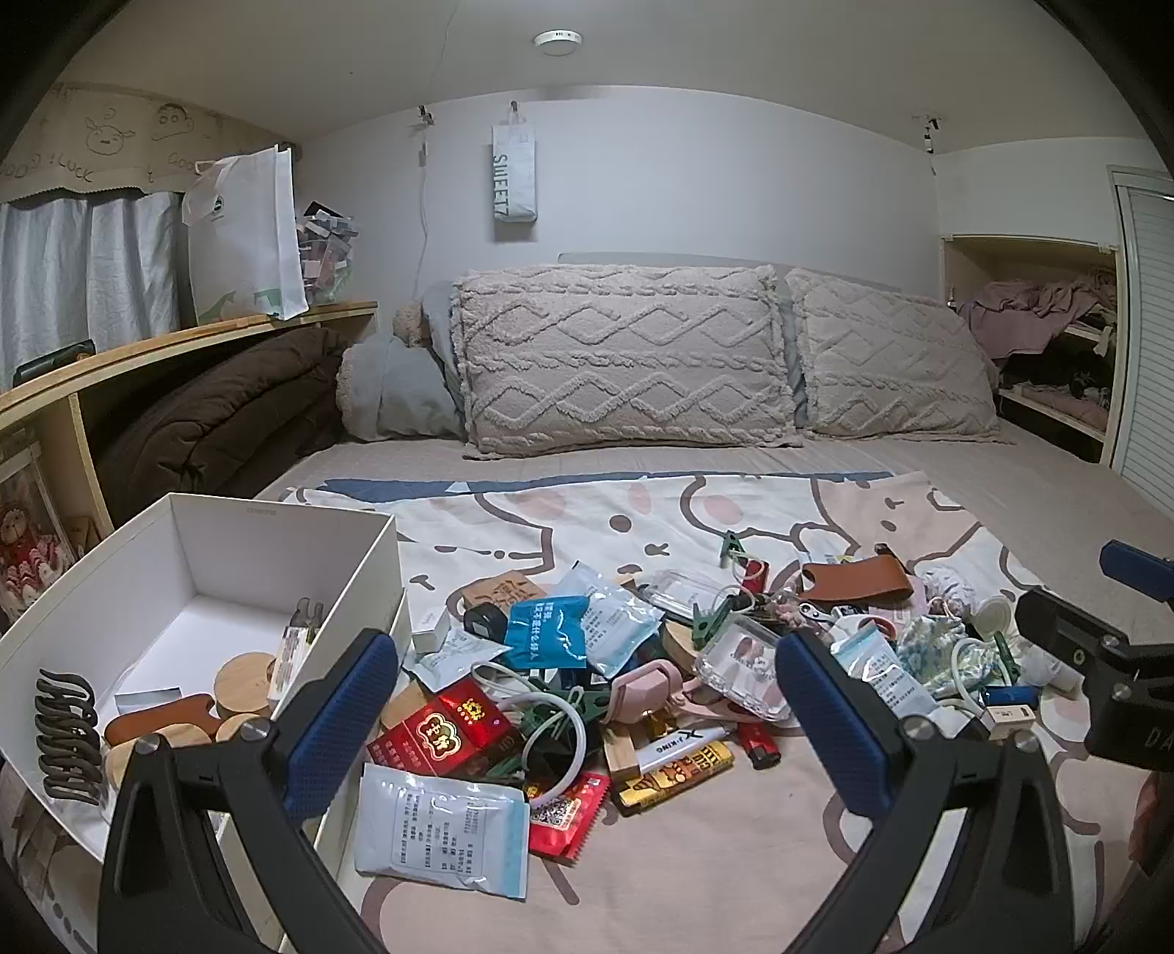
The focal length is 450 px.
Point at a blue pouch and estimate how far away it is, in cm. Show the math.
Pixel: (544, 634)
Opposite edges: (506, 633), (583, 633)
Size in the image = 583 - 506 = 77 px
Actual size ≈ 5.9 cm
Depth = focal length · actual size / size in the image = 450 · 5.9 / 77 = 34.5 cm
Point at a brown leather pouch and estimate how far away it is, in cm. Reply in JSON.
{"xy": [878, 577], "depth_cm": 33.0}
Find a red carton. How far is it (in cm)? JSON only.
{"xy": [458, 737], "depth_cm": 23.1}
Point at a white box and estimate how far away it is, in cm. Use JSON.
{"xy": [202, 581], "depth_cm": 33.6}
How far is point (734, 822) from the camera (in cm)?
19.9
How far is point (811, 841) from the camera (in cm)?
17.4
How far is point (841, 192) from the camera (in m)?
1.003
